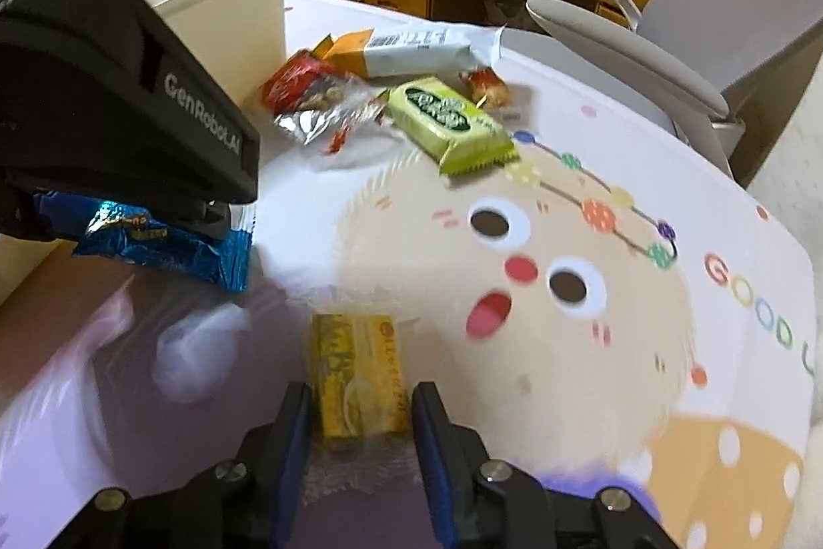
Horizontally, relative to the flat yellow wrapped bar, is the blue packet left or right in the picture?
Answer:
Left
Is the flat yellow wrapped bar too wide to go between the gripper's fingers at their full opening of 1.3 centimetres? True or false?
Answer:
True
Toward the white bin at (220, 9): must the flat yellow wrapped bar shift left or right in the frame?
Answer:
Left
If the robot picked up the flat yellow wrapped bar and carried it over to the blue packet, would it move up or down in the image?
Answer:
Up
In image coordinates, must the flat yellow wrapped bar move up or down to reach the white bin at (220, 9)?
Answer:
Up
